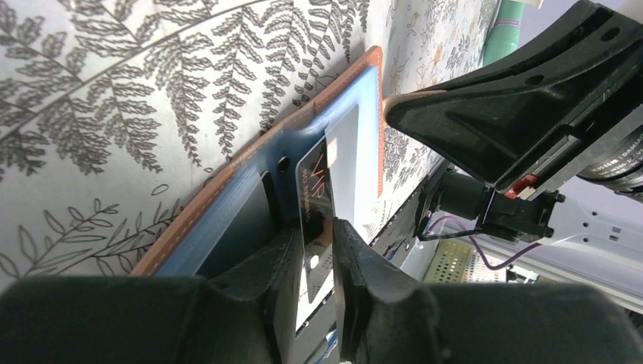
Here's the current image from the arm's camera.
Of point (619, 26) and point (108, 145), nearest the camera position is point (108, 145).
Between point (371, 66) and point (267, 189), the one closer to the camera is point (267, 189).
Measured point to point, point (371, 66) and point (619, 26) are 4.5 in apart.
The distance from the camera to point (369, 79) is 6.2 in.
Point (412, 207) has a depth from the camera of 16.0 in.
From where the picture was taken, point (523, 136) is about 7.4 in away.
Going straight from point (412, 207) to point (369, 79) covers 10.9 in.
